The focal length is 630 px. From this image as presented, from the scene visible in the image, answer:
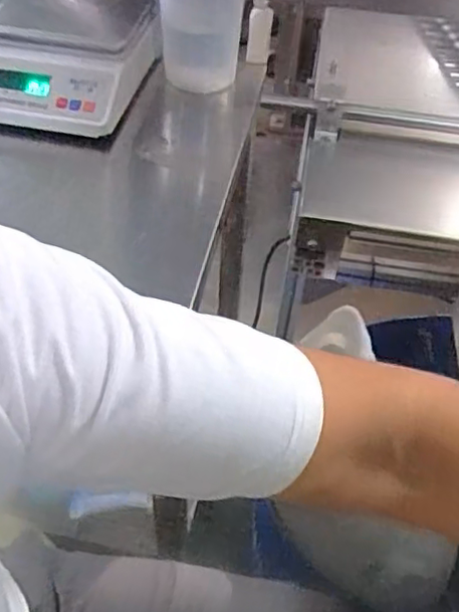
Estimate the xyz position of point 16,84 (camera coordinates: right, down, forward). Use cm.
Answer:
(-24.3, -25.2, 71.2)

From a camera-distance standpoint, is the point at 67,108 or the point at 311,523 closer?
the point at 67,108

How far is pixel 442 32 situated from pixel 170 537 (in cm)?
90.4

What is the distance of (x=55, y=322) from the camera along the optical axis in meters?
0.235

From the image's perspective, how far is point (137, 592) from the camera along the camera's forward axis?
612 mm

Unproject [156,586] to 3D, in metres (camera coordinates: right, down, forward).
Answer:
(-0.073, 0.279, 0.619)

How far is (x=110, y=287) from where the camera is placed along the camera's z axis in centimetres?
26.5

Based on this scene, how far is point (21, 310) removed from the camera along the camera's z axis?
227 millimetres

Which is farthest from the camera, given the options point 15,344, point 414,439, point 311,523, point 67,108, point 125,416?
point 311,523

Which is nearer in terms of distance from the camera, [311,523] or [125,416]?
[125,416]

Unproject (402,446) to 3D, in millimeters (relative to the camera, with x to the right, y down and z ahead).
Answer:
(89, 73, 324)

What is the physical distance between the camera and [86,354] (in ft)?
0.795

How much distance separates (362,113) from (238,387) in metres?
0.600

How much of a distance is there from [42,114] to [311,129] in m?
0.321

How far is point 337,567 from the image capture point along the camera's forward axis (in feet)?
3.016

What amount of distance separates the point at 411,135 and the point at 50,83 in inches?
17.57

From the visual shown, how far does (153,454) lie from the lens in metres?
0.272

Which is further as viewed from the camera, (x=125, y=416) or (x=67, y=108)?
(x=67, y=108)

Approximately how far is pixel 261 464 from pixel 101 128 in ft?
1.652

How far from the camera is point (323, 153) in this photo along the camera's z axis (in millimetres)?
774

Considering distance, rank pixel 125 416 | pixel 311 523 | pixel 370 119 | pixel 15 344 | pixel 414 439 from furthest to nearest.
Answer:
pixel 311 523, pixel 370 119, pixel 414 439, pixel 125 416, pixel 15 344

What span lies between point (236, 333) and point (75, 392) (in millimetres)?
91

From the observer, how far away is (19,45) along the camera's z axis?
711 mm
